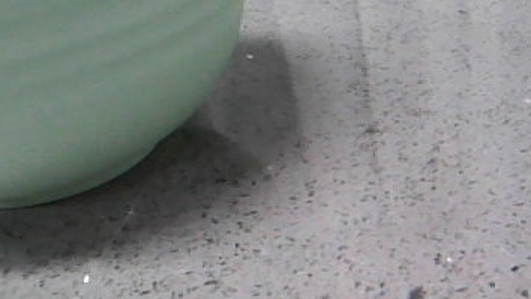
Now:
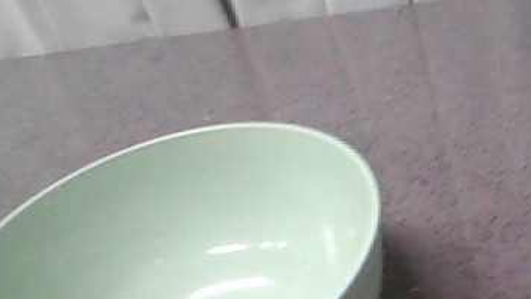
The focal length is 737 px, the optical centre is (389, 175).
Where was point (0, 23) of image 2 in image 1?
out of view
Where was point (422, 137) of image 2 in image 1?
out of view
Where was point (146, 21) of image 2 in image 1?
out of view
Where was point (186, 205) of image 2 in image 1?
out of view
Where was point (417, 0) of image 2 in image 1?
out of view
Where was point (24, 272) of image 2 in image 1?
out of view
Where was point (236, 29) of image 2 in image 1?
out of view
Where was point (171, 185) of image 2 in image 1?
out of view
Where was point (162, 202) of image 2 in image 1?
out of view
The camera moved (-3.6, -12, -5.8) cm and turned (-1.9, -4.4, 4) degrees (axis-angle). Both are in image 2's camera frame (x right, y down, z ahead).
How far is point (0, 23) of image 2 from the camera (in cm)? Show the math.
Match in image 1: out of view, so can't triangulate
Depth by eye ~ 82.9 cm
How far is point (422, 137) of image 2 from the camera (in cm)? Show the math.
Match in image 1: out of view, so can't triangulate
Depth by eye ~ 54.1 cm
